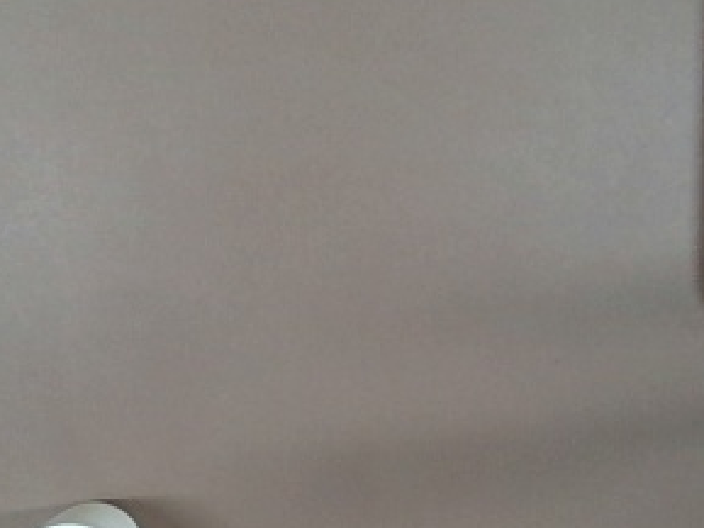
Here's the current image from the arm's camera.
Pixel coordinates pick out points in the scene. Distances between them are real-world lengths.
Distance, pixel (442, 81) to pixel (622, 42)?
4.1 inches.
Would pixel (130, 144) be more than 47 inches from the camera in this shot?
No.
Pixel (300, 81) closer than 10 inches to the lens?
No.
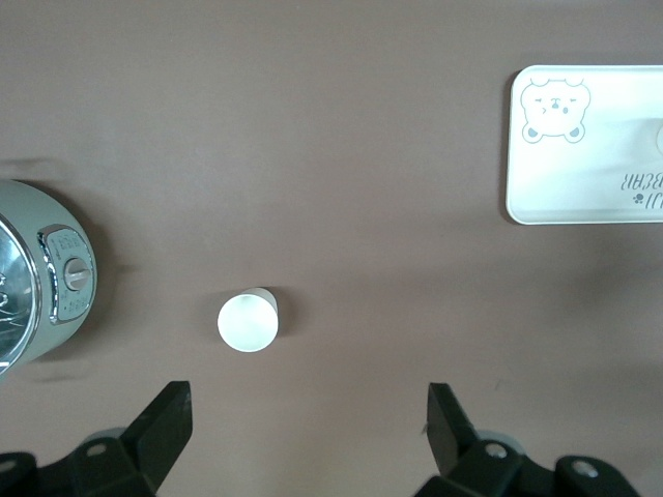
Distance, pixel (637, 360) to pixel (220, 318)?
25.5 inches.
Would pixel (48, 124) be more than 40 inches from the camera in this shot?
No.
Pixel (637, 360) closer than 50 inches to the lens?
Yes.
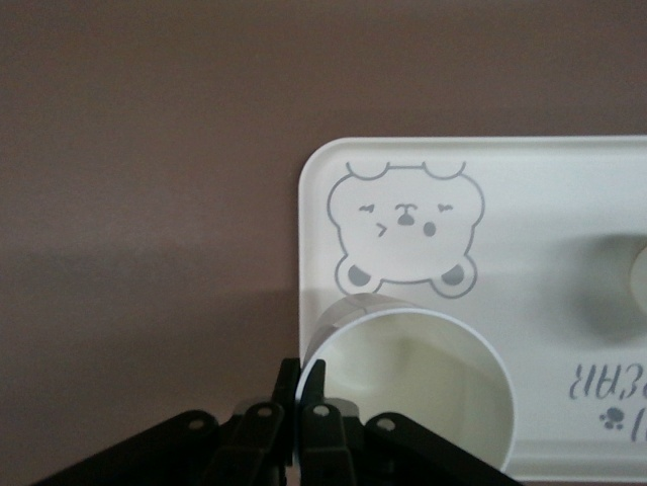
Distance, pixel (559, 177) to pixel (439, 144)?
3.3 inches.
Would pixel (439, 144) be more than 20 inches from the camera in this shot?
No.
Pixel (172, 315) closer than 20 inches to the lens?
Yes.
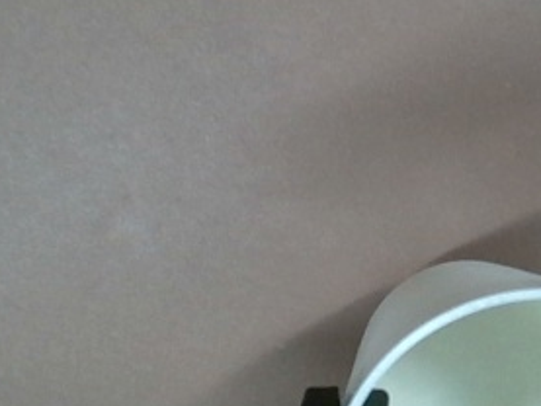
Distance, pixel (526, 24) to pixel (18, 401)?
7.4 inches.
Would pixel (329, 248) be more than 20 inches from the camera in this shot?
No.
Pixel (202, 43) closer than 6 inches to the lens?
No.
